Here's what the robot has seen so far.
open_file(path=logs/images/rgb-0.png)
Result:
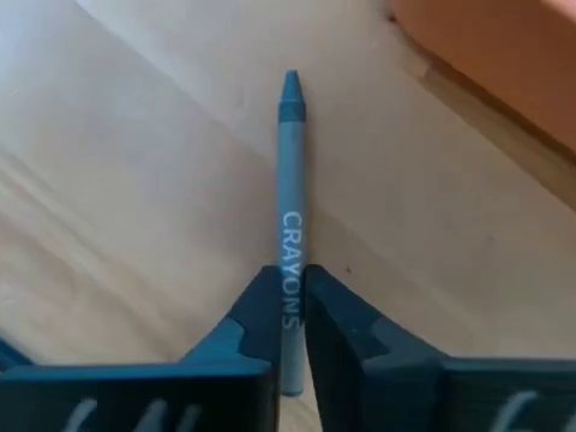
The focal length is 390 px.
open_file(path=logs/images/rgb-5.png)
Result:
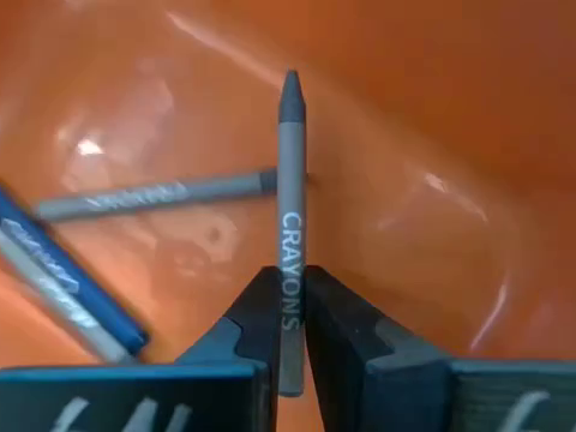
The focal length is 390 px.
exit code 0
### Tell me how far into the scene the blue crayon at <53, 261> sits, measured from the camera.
Its depth is about 12.3 cm.

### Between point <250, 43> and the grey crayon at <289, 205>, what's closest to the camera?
Should be the grey crayon at <289, 205>.

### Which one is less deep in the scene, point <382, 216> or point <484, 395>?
Point <484, 395> is the nearer one.

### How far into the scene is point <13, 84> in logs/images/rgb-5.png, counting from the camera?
Maybe 12.3 cm.

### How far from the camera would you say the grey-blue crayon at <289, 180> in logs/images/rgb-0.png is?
9.5 cm.

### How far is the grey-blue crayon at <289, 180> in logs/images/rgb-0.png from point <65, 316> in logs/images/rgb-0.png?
About 6.9 cm.

